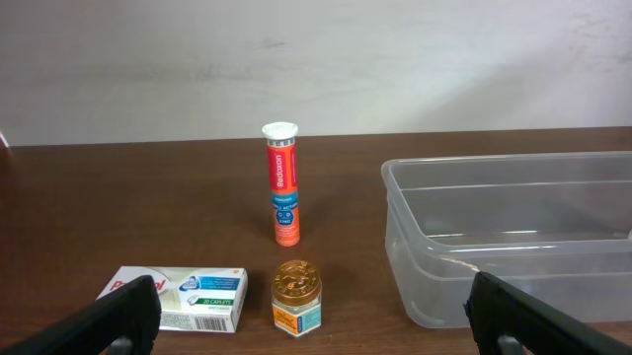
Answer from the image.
If the left half of the photo were blacked out, could you still see the white Panadol box seen at <200, 292>?
No.

Which image half, right or left, should the arm drop a lid in so it is on the other side from the white Panadol box seen at <200, 292>?
Right.

